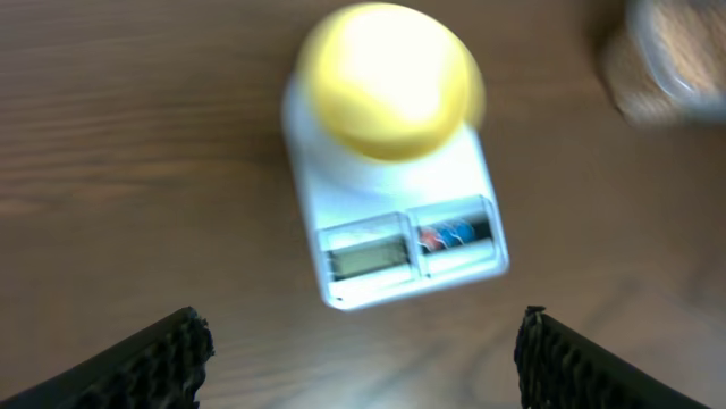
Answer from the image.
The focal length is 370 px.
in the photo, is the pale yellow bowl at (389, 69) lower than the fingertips No.
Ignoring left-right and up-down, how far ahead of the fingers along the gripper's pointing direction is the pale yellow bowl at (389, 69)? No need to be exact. About 24 centimetres.
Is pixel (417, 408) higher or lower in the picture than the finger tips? Pixel (417, 408) is lower in the picture.
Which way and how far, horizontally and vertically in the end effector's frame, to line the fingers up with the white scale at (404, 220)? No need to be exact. Shift 3 centimetres right and 7 centimetres down.
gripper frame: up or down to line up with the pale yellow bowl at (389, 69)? Shift up.
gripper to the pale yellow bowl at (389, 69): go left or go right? Looks like right.
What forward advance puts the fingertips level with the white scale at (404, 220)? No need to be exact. 19 centimetres ahead.
